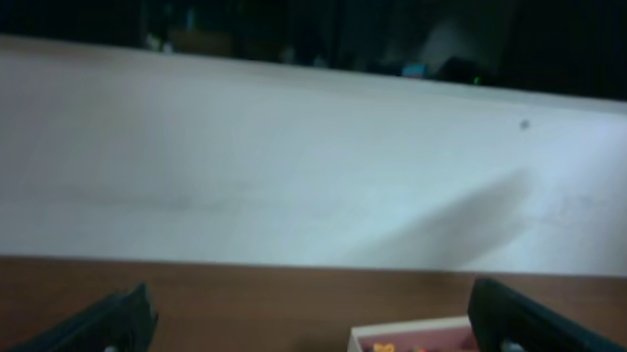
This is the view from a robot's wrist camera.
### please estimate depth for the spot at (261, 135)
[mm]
592 millimeters

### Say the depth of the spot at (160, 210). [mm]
617 millimeters

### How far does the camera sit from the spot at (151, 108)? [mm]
560 millimeters

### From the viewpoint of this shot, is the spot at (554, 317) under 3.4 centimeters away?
no

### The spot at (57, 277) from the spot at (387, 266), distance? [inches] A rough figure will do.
24 inches

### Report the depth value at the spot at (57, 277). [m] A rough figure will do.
0.56 meters

